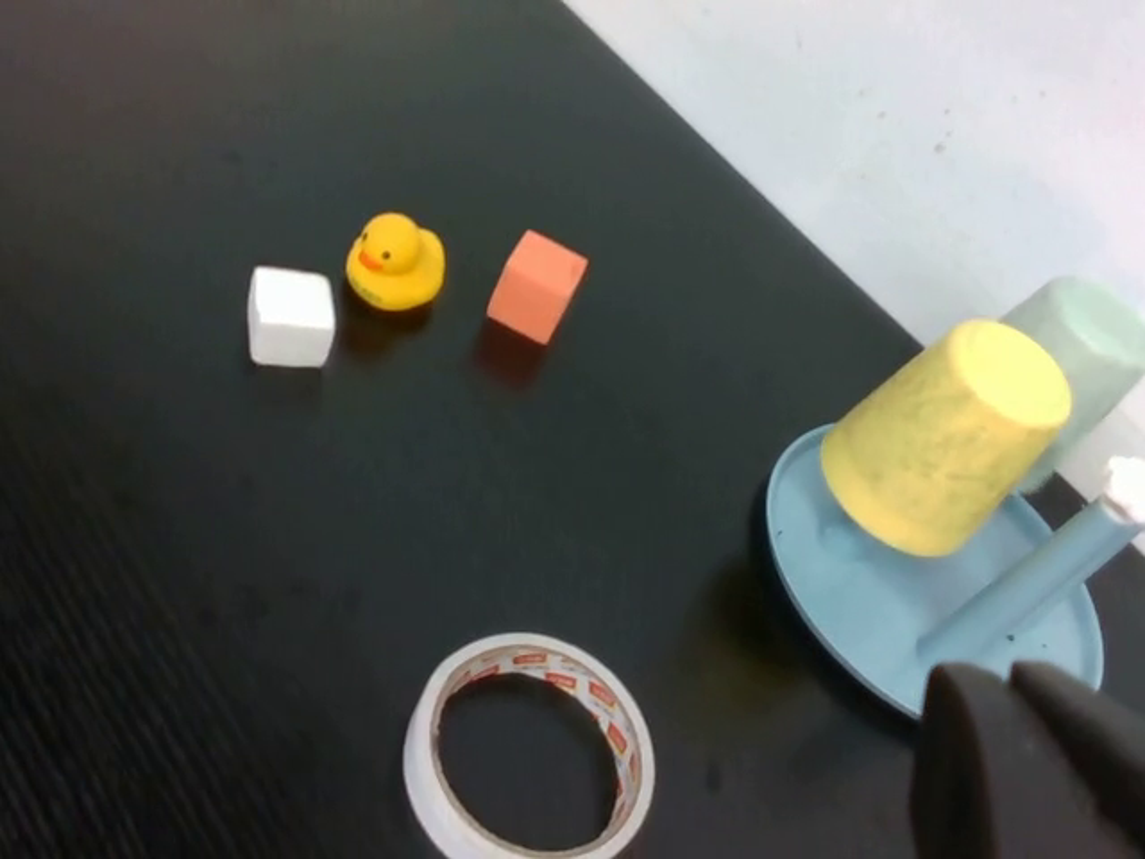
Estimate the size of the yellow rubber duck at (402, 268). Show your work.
Physical size ≈ 4.4 cm
Opposite edges: (355, 240), (437, 290)
Size in pixels = √((437 - 355)² + (290 - 240)²) = 96 px
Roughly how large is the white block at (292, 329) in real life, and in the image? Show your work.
Physical size ≈ 4.2 cm
Opposite edges: (292, 271), (292, 365)
Size in pixels = 365 - 271 = 94 px
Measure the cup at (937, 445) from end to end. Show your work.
Physical size ≈ 9.7 cm
Opposite edges: (859, 524), (1037, 346)
Size in pixels = √((1037 - 859)² + (524 - 346)²) = 252 px
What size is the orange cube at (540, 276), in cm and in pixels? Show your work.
Physical size ≈ 4.6 cm
Opposite edges: (515, 329), (557, 244)
Size in pixels = √((557 - 515)² + (329 - 244)²) = 95 px
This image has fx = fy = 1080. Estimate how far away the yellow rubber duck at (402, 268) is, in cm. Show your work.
Depth = focal length × physical size / size in pixels = 1080 × 4.4 / 96 = 49.5 cm
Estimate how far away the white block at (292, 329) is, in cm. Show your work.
Depth = focal length × physical size / size in pixels = 1080 × 4.2 / 94 = 48.3 cm
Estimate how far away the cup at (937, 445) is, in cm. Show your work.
Depth = focal length × physical size / size in pixels = 1080 × 9.7 / 252 = 41.6 cm
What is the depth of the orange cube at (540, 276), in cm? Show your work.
Depth = focal length × physical size / size in pixels = 1080 × 4.6 / 95 = 52.3 cm
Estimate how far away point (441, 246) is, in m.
0.52
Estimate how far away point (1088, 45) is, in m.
0.56
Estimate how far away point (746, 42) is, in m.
0.69
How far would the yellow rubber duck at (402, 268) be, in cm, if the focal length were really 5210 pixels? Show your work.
Depth = focal length × physical size / size in pixels = 5210 × 4.4 / 96 = 238.8 cm
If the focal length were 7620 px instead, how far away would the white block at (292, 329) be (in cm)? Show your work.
Depth = focal length × physical size / size in pixels = 7620 × 4.2 / 94 = 340.5 cm
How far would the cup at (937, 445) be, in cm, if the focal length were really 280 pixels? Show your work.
Depth = focal length × physical size / size in pixels = 280 × 9.7 / 252 = 10.8 cm
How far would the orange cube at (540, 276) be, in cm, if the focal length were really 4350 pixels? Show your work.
Depth = focal length × physical size / size in pixels = 4350 × 4.6 / 95 = 210.6 cm
